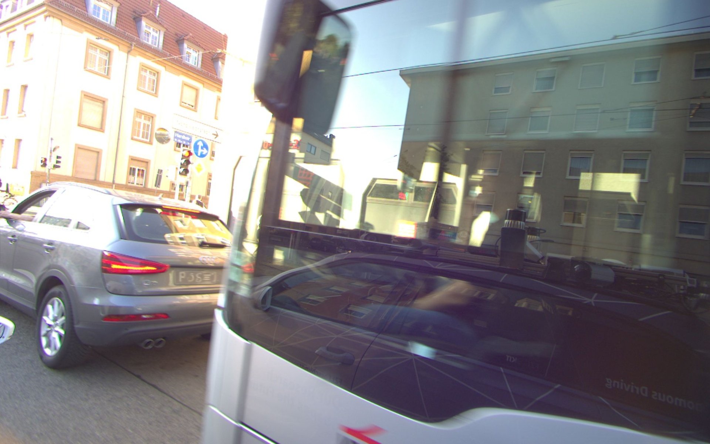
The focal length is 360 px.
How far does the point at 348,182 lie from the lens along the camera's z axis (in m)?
1.20

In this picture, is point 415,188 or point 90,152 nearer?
point 415,188

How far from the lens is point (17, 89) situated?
24.1 metres

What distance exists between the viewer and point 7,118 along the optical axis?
24.8 meters

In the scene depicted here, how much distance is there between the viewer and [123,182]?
87.3ft

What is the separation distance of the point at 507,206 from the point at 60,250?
3.61m

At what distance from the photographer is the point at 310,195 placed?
1.29 meters

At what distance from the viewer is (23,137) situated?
75.9 ft

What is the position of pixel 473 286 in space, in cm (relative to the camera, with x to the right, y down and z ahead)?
(109, 49, 341)

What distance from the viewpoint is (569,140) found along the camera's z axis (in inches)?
39.7

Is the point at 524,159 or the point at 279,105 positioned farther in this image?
the point at 279,105

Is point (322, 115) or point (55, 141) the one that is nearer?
point (322, 115)

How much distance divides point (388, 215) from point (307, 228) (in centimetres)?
31

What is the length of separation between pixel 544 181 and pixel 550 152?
0.10m

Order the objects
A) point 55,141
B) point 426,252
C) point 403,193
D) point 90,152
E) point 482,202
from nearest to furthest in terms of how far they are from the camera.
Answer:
point 403,193
point 482,202
point 426,252
point 55,141
point 90,152

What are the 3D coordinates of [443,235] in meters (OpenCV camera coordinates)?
(0.26, 0.01, 1.08)

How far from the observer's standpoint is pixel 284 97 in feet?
4.46

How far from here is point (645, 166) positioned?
1012 millimetres

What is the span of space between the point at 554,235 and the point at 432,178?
0.40 m

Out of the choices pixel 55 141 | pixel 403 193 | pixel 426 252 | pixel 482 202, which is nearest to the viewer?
pixel 403 193

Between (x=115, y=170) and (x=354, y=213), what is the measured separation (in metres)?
30.3

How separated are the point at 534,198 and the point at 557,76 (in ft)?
1.07

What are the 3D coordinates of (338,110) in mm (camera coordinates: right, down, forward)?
(-66, -420, 1314)
